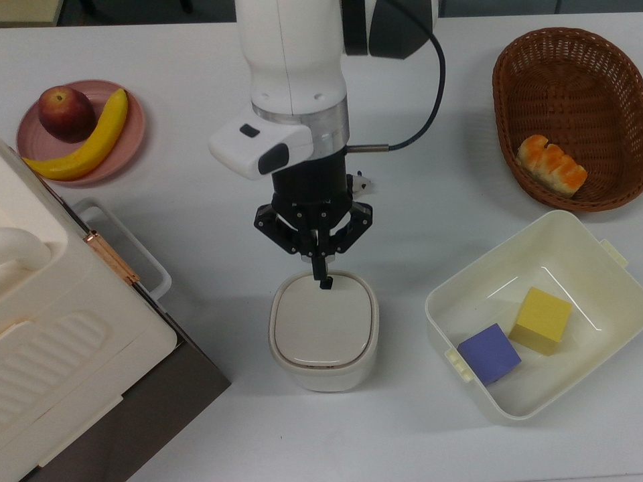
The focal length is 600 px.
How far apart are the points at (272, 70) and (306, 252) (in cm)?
22.8
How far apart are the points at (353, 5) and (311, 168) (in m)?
0.152
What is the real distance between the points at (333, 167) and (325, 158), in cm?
1.1
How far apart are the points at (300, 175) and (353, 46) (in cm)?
13.4
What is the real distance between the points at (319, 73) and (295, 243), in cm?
21.7
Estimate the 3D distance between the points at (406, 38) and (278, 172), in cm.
17.5
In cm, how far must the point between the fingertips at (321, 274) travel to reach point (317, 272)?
1.4
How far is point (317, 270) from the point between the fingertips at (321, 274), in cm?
2.1
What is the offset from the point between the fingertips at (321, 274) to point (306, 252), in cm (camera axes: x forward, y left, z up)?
-3.9, 1.1, 2.6
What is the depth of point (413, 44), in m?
0.568
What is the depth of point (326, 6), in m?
0.474
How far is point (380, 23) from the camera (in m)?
0.546
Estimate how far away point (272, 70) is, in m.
0.491
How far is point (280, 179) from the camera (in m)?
0.575
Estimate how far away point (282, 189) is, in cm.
58.3
